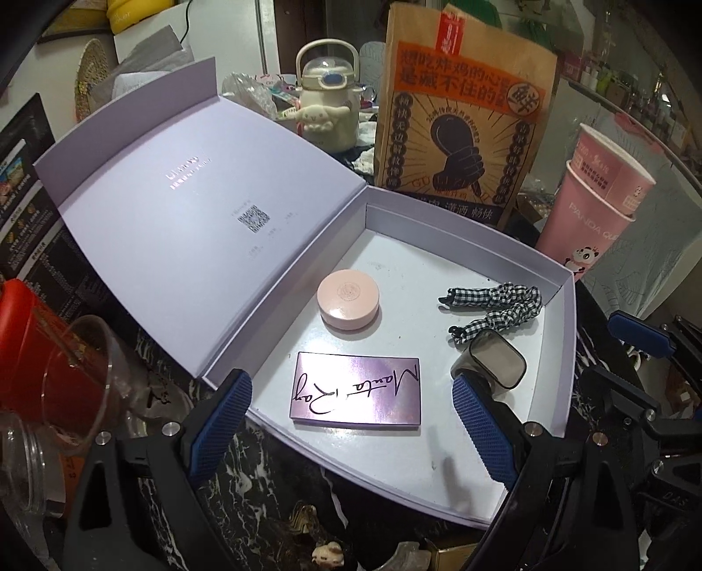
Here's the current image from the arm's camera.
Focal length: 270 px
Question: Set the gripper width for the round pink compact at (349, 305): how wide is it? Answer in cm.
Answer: Roughly 4.9 centimetres

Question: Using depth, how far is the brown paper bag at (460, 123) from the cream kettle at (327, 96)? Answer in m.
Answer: Roughly 0.222 metres

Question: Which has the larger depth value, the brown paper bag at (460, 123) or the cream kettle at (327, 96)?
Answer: The cream kettle

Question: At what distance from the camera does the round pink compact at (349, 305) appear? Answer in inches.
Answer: Roughly 8.3 inches

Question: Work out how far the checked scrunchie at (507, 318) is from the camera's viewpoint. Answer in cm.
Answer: Roughly 20.1 centimetres

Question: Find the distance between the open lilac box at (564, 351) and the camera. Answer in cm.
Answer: Roughly 16.0 centimetres

